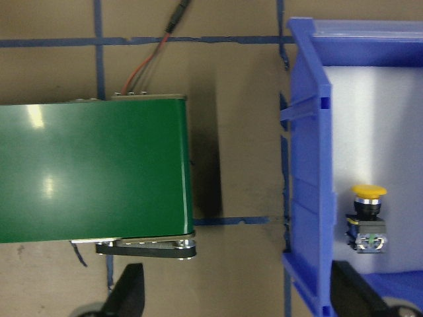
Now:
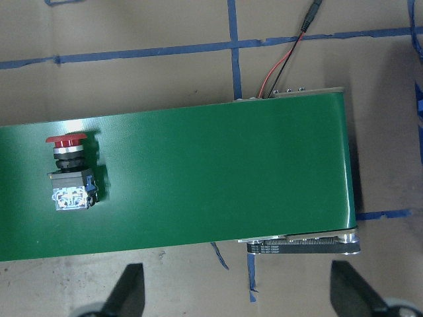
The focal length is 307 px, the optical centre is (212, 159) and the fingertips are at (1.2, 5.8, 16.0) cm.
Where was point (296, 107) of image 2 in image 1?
[133, 111]
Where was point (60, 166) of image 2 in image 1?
out of view
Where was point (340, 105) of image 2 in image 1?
[180, 112]
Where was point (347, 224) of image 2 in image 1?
[182, 229]
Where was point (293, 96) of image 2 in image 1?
[130, 100]
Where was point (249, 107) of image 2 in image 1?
[84, 108]
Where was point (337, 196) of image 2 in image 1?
[173, 202]
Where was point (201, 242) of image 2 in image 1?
[34, 241]
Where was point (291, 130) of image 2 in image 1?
[128, 134]
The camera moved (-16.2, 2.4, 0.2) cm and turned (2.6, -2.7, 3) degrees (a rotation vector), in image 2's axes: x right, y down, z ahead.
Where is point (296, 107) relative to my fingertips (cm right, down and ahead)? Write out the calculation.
Same point in image 1: (133, 111)
Lens distortion: small
Corrected for the turn = (133, 111) rotated by (-2.6, 2.7, -3) degrees = (147, 129)
Shift in x = 147 − 296 = -149 px
Pixels from centre = 147 − 212 = -65 px
Depth = (focal length × move right − pixels from centre × move ahead) ÷ shift = (307 × (-16.2) − (-65) × 0.2) ÷ (-149) = (-4973.4 − (-13)) ÷ (-149) = -4960.4 ÷ (-149) = 33.3 cm
Right of the camera = (x − centre x) × depth ÷ focal length = (296 − 212) × 33.3 ÷ 307 = 9.1 cm
Down from the camera = (y − centre y) × depth ÷ focal length = (107 − 159) × 33.3 ÷ 307 = -5.6 cm
Offset = (right, down, depth) − fingertips = (9.1, -5.6, 33.3) − (1.2, 5.8, 16.0) = (7.9, -11.4, 17.3) cm
Between the fingers? no
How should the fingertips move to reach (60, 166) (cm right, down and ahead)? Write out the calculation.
Same point in image 1: out of view, so can't triangulate
Estimated depth ≈ 32.8 cm
Right of the camera = (x − centre x) × depth ÷ focal length = (60 − 212) × 32.8 ÷ 307 = -16.2 cm
Down from the camera = (y − centre y) × depth ÷ focal length = (166 − 159) × 32.8 ÷ 307 = 0.7 cm
Offset = (right, down, depth) − fingertips = (-16.2, 0.7, 32.8) − (1.2, 5.8, 16.0) = (-17.4, -5.1, 16.8) cm
Between the fingers? no
